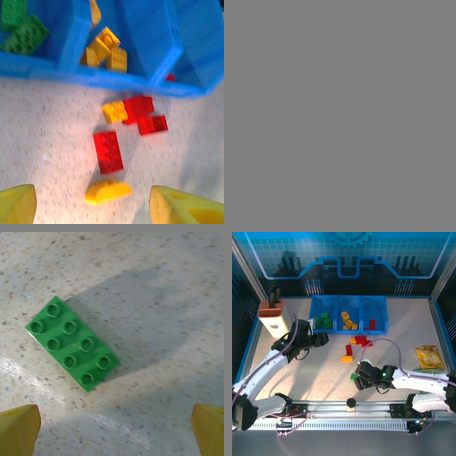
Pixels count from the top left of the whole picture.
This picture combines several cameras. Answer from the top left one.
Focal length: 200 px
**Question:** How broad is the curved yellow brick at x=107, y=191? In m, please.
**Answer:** 0.028 m

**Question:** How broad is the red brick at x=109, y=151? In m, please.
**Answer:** 0.036 m

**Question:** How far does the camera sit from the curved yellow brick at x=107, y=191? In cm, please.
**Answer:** 27.3 cm

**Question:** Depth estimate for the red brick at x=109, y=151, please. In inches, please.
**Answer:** 11.8 in

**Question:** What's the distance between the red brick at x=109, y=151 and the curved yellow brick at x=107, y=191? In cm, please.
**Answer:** 5.8 cm

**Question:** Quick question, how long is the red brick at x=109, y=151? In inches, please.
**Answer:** 2.4 in

